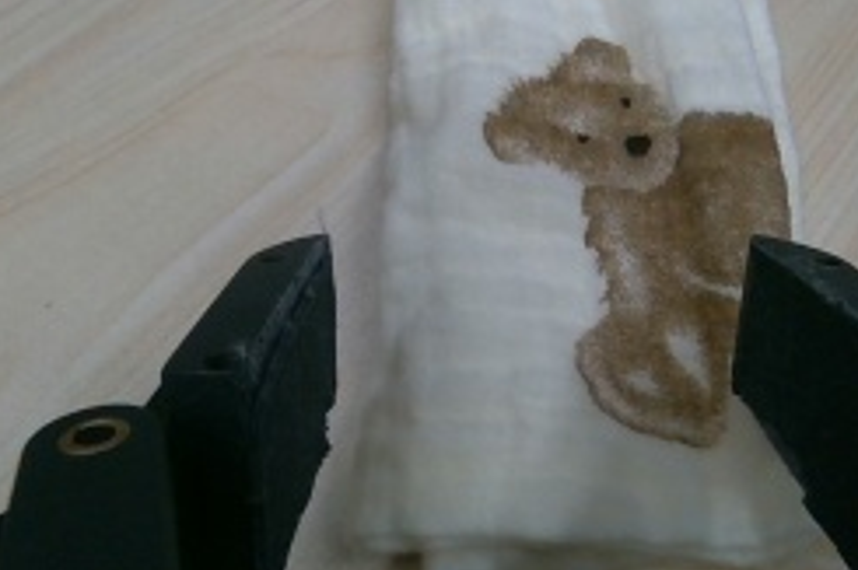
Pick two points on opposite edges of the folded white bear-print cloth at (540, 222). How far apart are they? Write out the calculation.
Physical span ≈ 7.1 cm
Endpoints: (383, 222), (789, 222)
Apparent span = 789 − 383 = 406 px
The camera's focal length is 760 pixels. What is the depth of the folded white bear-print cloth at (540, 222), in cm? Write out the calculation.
Depth = focal length × physical span ÷ apparent span = 760 × 7.1 ÷ 406 = 13.3 cm
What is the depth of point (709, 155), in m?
0.141
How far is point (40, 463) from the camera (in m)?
0.061
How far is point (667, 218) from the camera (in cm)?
13.7
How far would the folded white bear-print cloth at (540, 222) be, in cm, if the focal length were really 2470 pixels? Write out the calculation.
Depth = focal length × physical span ÷ apparent span = 2470 × 7.1 ÷ 406 = 43.2 cm
